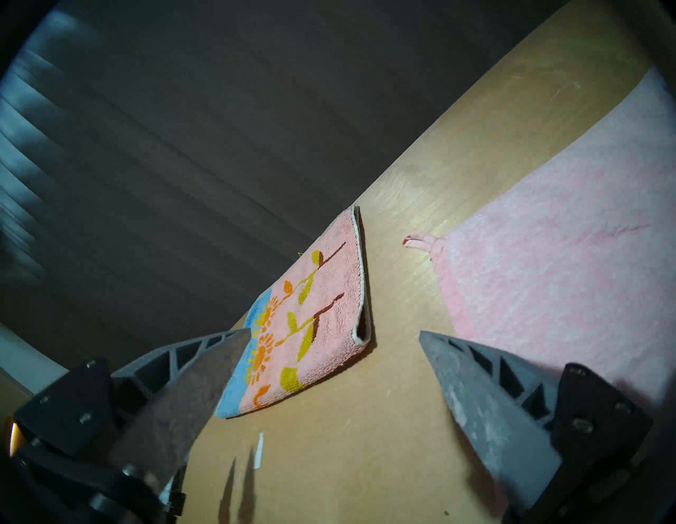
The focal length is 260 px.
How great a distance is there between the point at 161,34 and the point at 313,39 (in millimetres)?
514

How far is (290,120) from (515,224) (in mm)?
866

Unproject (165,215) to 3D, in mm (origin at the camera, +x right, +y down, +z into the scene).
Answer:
(-761, -203, 1090)

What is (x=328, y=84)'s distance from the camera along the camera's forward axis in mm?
778

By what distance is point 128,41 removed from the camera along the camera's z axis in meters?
0.649

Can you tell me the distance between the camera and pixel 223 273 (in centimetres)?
129.9

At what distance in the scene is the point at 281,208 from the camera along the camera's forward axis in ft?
3.517

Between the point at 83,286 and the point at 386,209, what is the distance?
2021mm

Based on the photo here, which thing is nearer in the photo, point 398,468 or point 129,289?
point 398,468

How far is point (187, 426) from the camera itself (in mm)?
67

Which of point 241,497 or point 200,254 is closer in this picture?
point 241,497

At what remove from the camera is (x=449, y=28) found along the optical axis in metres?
0.633

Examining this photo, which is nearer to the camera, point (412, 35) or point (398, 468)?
point (398, 468)

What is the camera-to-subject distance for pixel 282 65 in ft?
2.439

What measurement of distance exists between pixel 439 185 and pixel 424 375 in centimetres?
20.6

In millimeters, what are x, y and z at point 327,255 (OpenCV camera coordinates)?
(-10, -7, 406)

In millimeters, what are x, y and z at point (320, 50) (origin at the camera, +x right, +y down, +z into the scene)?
(-40, -643, 711)

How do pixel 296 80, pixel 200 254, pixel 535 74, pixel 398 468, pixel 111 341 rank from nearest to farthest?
pixel 398 468 < pixel 535 74 < pixel 296 80 < pixel 200 254 < pixel 111 341

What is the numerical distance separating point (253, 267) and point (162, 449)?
4.171ft

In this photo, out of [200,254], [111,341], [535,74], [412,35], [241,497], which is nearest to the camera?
[535,74]

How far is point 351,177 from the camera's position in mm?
982

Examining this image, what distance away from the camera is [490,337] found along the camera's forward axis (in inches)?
6.01

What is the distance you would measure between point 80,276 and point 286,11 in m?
1.837
